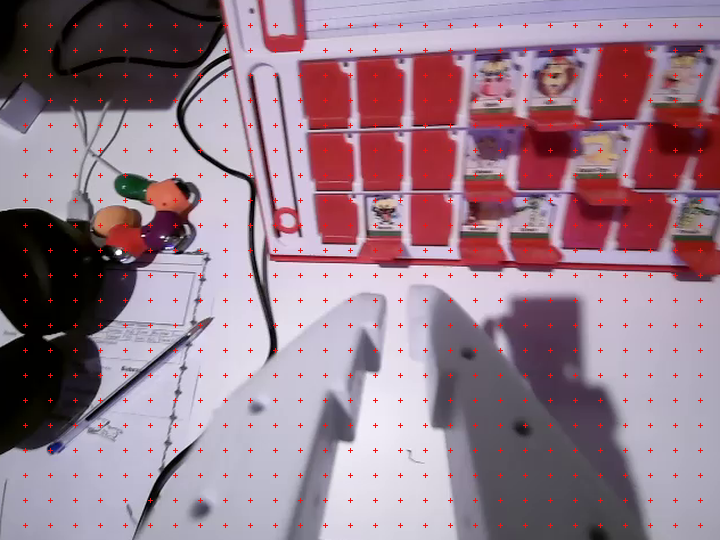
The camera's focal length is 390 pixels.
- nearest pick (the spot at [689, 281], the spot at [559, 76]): the spot at [559, 76]
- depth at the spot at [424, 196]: 24.9 cm
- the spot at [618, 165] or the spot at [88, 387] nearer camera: the spot at [618, 165]
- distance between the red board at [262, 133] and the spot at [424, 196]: 11.0 cm
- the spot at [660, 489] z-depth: 22.4 cm
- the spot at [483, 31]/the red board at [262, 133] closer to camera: the spot at [483, 31]
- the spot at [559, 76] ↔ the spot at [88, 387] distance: 37.0 cm
